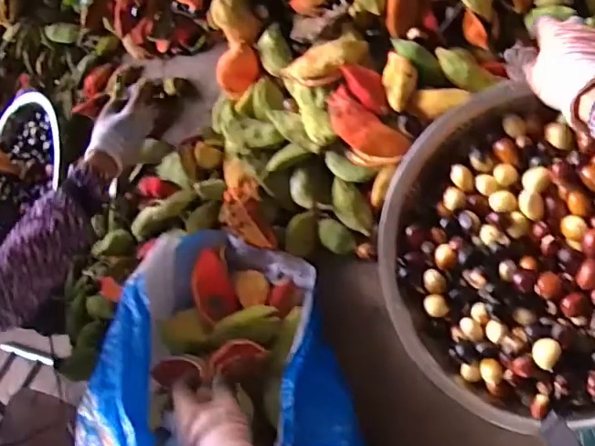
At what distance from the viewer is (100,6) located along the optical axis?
0.806 meters

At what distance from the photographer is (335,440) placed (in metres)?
0.542

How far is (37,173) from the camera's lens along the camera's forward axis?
89.0 cm

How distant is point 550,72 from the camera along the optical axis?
413 mm

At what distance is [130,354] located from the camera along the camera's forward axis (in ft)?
1.897

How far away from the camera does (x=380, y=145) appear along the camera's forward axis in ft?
1.893

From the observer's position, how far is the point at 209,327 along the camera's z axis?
645 mm
